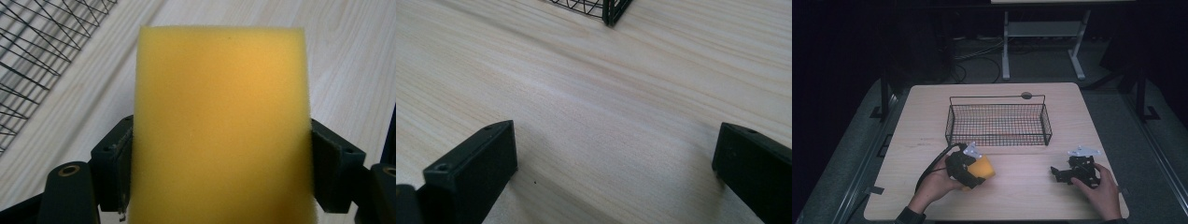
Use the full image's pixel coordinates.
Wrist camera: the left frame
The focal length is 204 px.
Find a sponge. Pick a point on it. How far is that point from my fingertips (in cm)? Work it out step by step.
Where the fingertips would meet: at (215, 125), depth: about 11.4 cm
Sponge: at (219, 121), depth: about 7.2 cm
Forward = object depth - fingertip depth = 7.2 - 11.4 = -4.2 cm
Right of the fingertips: about -0.2 cm
Down from the fingertips: about -0.4 cm
Straight-line distance = sqrt(forward^2 + right^2 + down^2) = sqrt((-4.2)^2 + (-0.2)^2 + (-0.4)^2) = 4.2 cm
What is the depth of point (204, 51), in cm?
7.4
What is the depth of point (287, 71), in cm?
7.6
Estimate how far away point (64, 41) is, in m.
0.169
